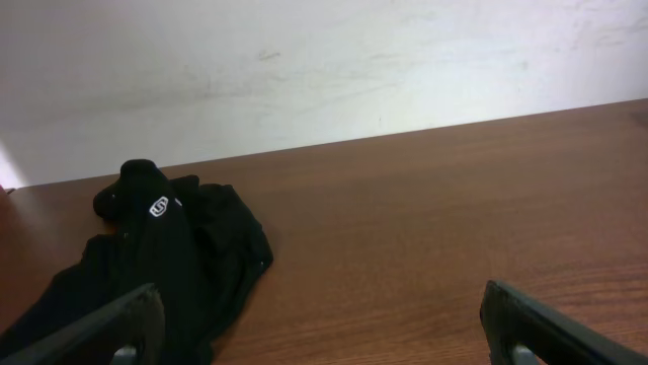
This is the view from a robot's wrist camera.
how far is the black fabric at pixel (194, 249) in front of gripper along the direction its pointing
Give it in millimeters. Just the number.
194

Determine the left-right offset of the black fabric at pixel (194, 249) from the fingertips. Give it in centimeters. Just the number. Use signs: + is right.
-13.0

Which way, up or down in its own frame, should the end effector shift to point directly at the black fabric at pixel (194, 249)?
down

